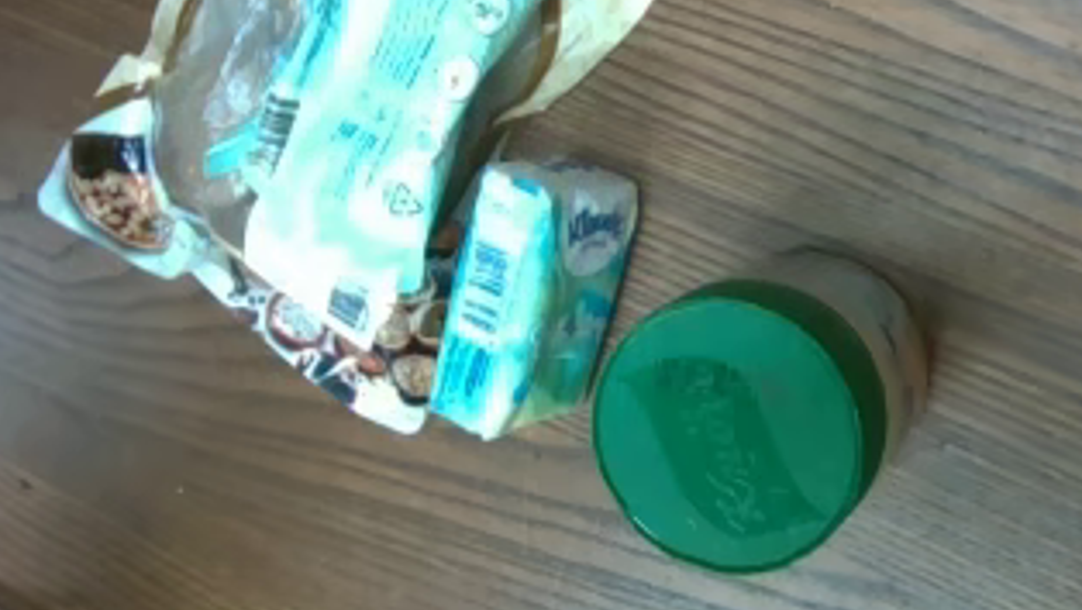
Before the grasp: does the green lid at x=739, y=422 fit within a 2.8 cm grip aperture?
Nope.
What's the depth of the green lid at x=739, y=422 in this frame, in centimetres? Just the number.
25.1
